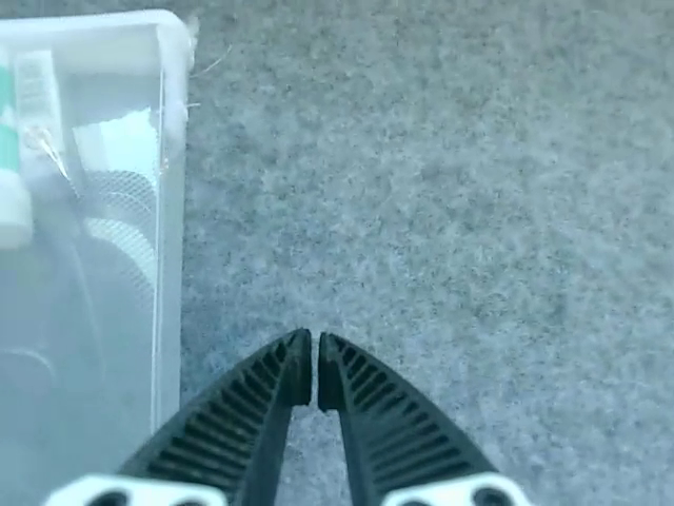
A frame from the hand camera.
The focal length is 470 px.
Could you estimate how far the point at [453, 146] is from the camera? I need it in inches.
8 in.

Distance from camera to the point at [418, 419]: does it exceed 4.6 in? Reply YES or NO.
NO.

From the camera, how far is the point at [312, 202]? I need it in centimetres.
19 cm.

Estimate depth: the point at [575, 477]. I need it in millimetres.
153 mm.

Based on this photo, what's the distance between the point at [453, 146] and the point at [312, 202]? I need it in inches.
3 in.

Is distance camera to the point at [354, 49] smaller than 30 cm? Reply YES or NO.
YES.

